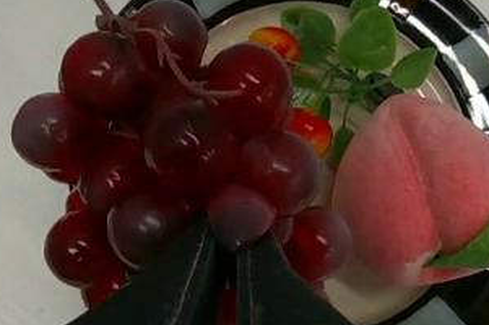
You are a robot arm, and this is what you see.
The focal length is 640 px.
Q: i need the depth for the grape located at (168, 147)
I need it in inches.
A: 5.3 in
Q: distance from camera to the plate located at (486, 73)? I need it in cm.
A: 31.7 cm
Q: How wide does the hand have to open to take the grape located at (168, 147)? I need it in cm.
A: 1.9 cm
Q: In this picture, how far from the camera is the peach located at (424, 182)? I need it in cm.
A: 24.2 cm
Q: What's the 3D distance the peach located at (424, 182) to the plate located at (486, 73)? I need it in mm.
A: 103 mm
